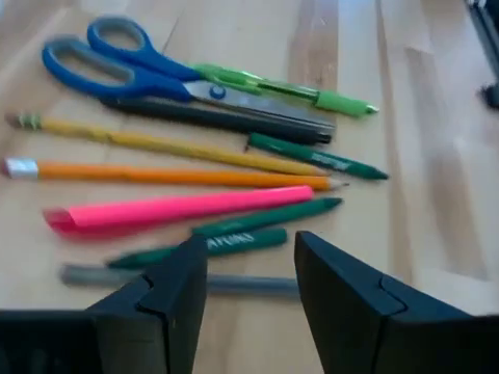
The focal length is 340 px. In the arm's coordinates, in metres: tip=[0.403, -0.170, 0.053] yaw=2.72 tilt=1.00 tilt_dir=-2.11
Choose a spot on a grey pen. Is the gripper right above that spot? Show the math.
Grey pen: pixel (96, 275)
Where the gripper would land: (224, 303)
Error right in the picture ≈ -0.059 m
Error up in the picture ≈ 0.009 m
Picture right, in the arm's axes = (cos(yaw), sin(yaw)) = (cos(2.72), sin(2.72)) = (-0.912, 0.409)
Picture up, in the arm's axes = (-sin(yaw), cos(yaw)) = (-0.409, -0.912)
Move = error right × picture right + error up × picture up = -0.059 × (-0.912, 0.409) + 0.009 × (-0.409, -0.912) = (0.050, -0.032) m
New position = tip + move = (0.403, -0.170) + (0.050, -0.032) = (0.453, -0.202) m
Distance to move = √(0.050² + (-0.032)²) = 0.059 m
Lined up (within 0.02 m)? 0.059 ≥ 0.02, so no
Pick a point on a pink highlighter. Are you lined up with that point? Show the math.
Pink highlighter: pixel (179, 208)
Where the gripper would land: (224, 303)
Error right in the picture ≈ -0.025 m
Error up in the picture ≈ 0.045 m
Picture right, in the arm's axes = (cos(yaw), sin(yaw)) = (cos(2.72), sin(2.72)) = (-0.912, 0.409)
Picture up, in the arm's axes = (-sin(yaw), cos(yaw)) = (-0.409, -0.912)
Move = error right × picture right + error up × picture up = -0.025 × (-0.912, 0.409) + 0.045 × (-0.409, -0.912) = (0.004, -0.051) m
New position = tip + move = (0.403, -0.170) + (0.004, -0.051) = (0.407, -0.221) m
Distance to move = √(0.004² + (-0.051)²) = 0.051 m
Lined up (within 0.02 m)? 0.051 ≥ 0.02, so no
